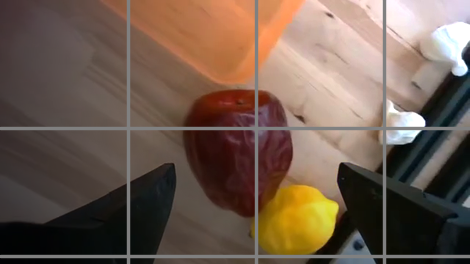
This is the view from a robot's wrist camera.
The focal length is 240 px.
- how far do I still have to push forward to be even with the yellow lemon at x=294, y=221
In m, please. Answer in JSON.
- {"estimate_m": 0.049}
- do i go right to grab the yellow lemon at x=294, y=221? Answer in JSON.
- {"estimate": true}
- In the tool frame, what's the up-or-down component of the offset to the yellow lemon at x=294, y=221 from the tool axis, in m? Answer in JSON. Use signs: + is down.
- {"down_m": 0.071}
